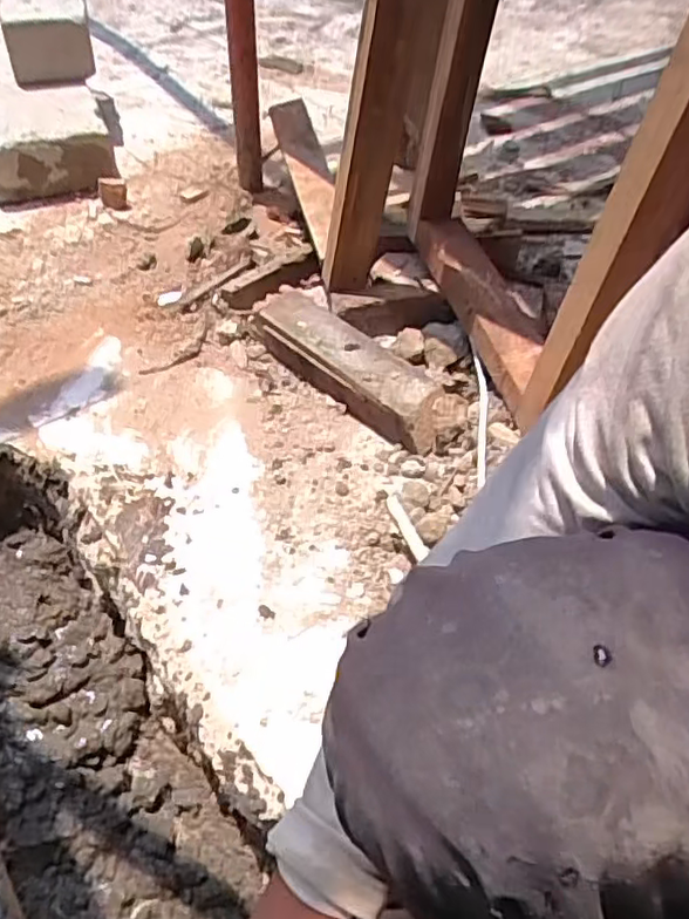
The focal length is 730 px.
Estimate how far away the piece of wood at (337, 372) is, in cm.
90.3
